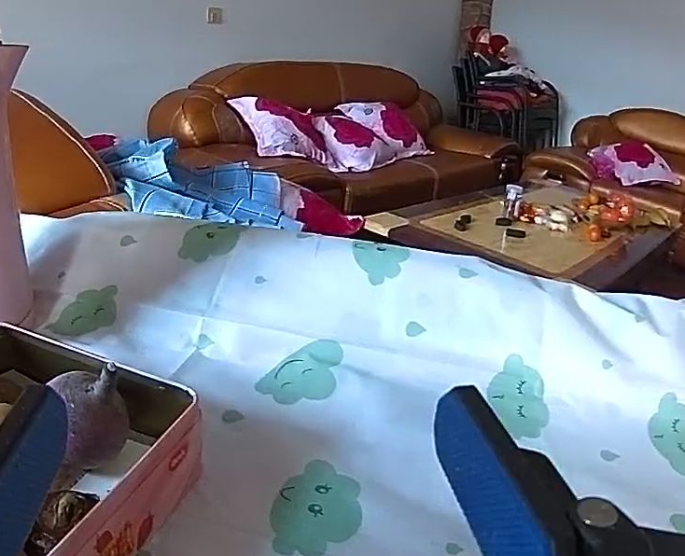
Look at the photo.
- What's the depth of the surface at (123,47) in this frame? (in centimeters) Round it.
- The camera is 242 cm from the surface at (123,47).
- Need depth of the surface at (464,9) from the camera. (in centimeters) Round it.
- About 430 cm from the camera.
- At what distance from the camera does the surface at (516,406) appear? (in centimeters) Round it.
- About 37 cm.
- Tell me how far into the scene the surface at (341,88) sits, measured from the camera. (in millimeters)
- The depth is 3155 mm.
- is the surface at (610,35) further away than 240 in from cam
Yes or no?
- No.
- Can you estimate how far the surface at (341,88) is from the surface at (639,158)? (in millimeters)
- ~1855 mm
